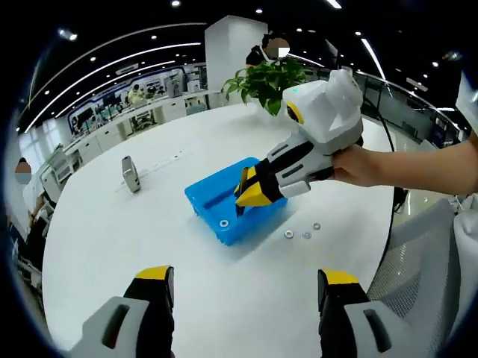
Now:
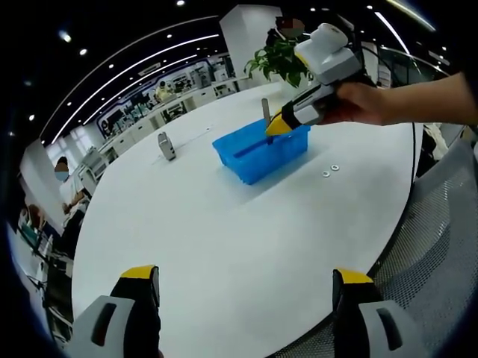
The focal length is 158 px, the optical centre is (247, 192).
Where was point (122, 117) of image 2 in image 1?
[92, 116]
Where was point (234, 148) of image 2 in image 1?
[205, 197]
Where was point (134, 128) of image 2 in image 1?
[100, 132]
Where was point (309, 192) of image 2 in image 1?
[290, 257]
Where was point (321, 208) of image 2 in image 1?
[302, 275]
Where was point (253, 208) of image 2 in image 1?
[233, 275]
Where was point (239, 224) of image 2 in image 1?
[220, 293]
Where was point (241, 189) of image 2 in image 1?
[217, 249]
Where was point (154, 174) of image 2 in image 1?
[117, 209]
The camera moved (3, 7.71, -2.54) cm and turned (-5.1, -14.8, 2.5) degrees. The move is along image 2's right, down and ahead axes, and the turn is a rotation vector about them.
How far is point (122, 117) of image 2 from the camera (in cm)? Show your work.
Match in image 1: (92, 116)
Lens distortion: too large to triangulate
Estimated depth ≈ 306.6 cm
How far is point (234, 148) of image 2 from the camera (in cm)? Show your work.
Match in image 1: (205, 197)
Lens distortion: small
With the camera's turn undone = (205, 197) rotated by (5.1, 14.8, -2.5) degrees = (247, 184)
Disparity in y = 184 − 148 = 36 px
Pixels from centre = 184 − 192 = -8 px
Depth = (focal length × move down − pixels from centre × move ahead) ÷ disparity = (158 × 7.71 − (-8) × (-2.54)) ÷ 36 = (1218.18 − 20.32) ÷ 36 = 1197.86 ÷ 36 = 33.3 cm
